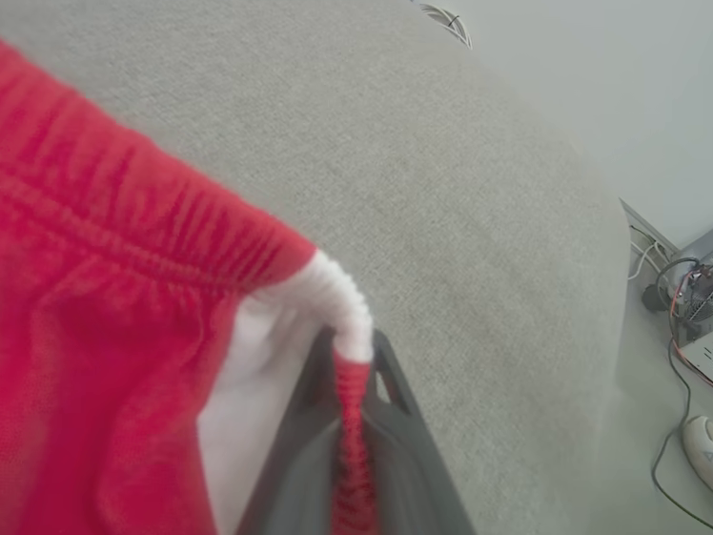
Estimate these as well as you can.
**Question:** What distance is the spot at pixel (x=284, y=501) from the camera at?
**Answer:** That's 61 millimeters.

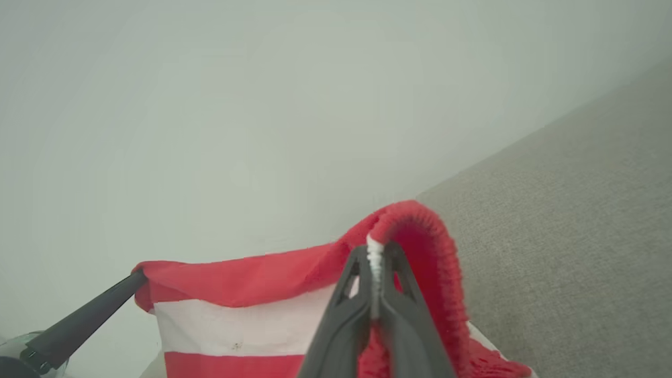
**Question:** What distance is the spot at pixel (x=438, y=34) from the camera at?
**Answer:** That's 466 millimeters.

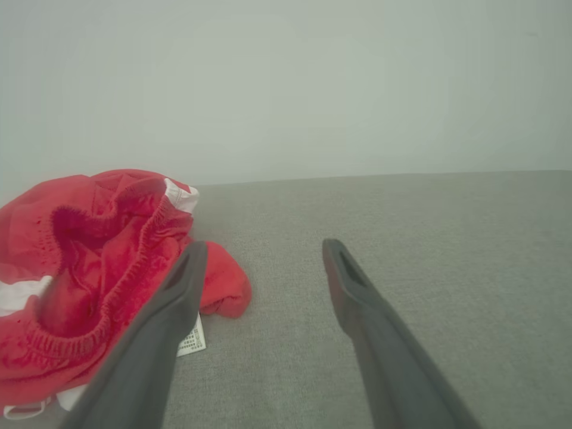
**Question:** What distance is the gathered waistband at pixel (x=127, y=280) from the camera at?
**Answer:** That's 208 millimeters.

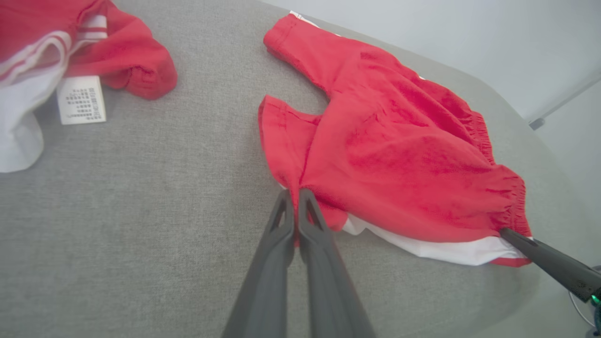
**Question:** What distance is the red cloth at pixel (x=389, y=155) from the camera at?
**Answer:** That's 207 millimeters.

